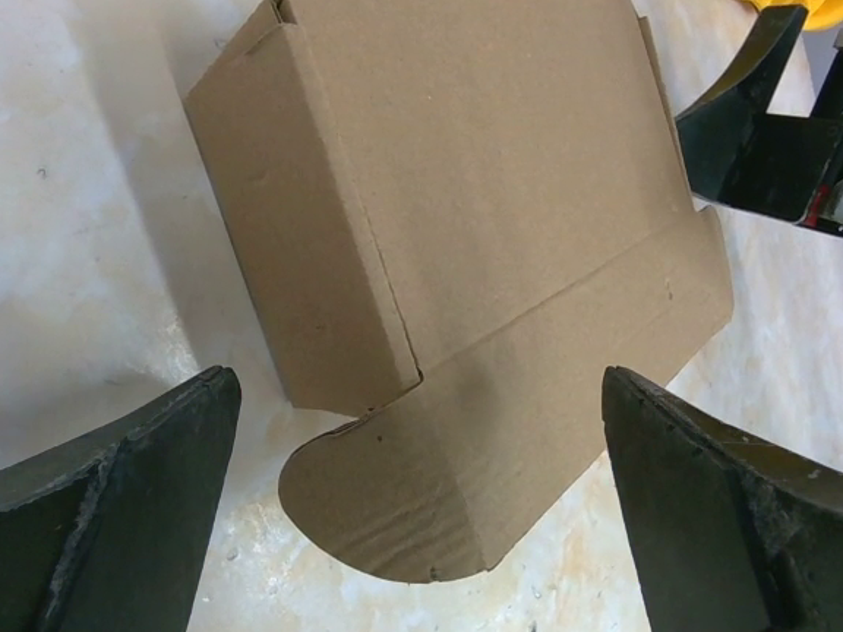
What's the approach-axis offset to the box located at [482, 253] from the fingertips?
0.036 metres
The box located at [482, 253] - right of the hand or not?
yes
